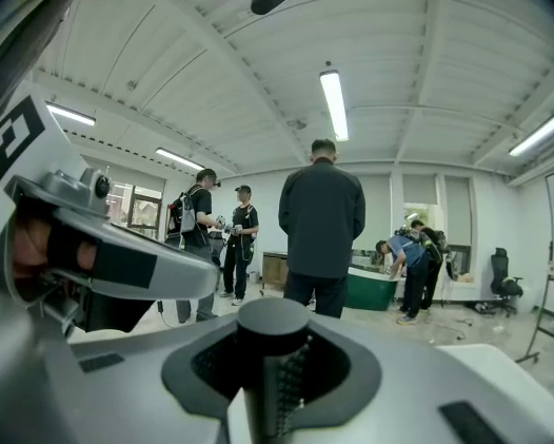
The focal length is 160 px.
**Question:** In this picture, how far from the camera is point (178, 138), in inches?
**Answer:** Roughly 99.7 in.

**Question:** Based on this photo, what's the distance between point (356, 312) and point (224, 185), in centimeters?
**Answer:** Roughly 425.8 cm.

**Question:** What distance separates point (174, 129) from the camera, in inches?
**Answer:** Roughly 94.1 in.

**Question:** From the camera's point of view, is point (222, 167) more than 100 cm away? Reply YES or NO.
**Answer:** YES.

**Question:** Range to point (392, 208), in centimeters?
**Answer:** Roughly 266.7 cm.

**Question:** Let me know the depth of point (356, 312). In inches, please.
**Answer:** Roughly 78.3 in.

